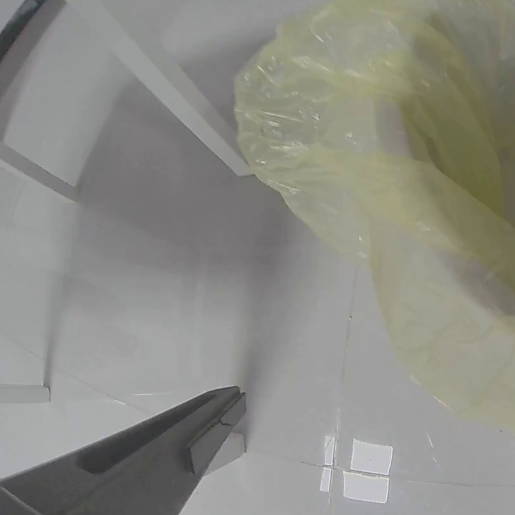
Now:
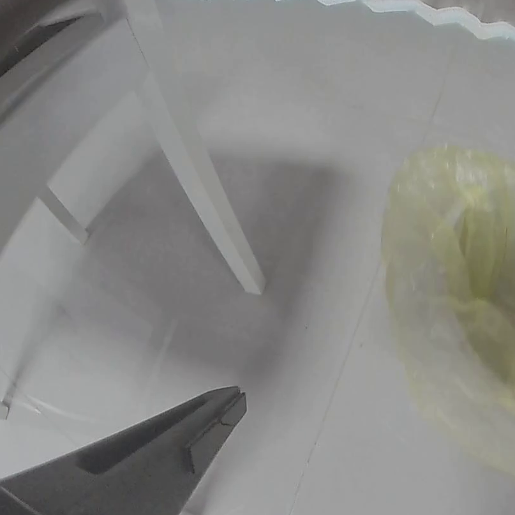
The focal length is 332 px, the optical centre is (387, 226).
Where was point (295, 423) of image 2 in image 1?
[325, 304]
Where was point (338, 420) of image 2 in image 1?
[373, 288]
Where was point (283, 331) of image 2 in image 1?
[289, 208]
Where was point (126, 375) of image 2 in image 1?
[142, 311]
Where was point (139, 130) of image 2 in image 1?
[106, 82]
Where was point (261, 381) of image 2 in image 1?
[278, 268]
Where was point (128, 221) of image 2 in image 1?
[113, 163]
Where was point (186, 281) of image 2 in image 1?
[180, 193]
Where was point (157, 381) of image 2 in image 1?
[173, 305]
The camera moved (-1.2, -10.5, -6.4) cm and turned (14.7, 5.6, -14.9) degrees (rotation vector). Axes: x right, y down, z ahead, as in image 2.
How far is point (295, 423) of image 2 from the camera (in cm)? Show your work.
Same point in image 1: (325, 304)
Lens distortion: too large to triangulate
Estimated depth ≈ 37.2 cm
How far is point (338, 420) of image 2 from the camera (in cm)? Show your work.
Same point in image 1: (373, 288)
Lens distortion: too large to triangulate
Estimated depth ≈ 37.9 cm
